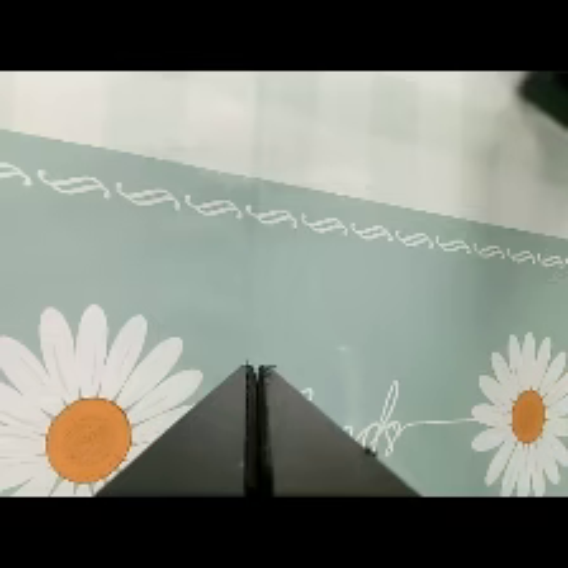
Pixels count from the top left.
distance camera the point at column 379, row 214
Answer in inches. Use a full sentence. The point at column 379, row 214 appears at a camera distance of 14.3 in.
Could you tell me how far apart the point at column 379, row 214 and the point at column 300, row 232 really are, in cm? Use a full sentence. A string stretched from the point at column 379, row 214 to the point at column 300, row 232 would measure 5.9 cm.
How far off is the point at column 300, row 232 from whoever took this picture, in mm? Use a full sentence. The point at column 300, row 232 appears at a camera distance of 332 mm.
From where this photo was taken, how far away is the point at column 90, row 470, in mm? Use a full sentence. The point at column 90, row 470 appears at a camera distance of 268 mm.
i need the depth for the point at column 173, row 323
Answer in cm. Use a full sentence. The camera sees the point at column 173, row 323 at a depth of 29.1 cm.
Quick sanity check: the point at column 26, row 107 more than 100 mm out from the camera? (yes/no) yes
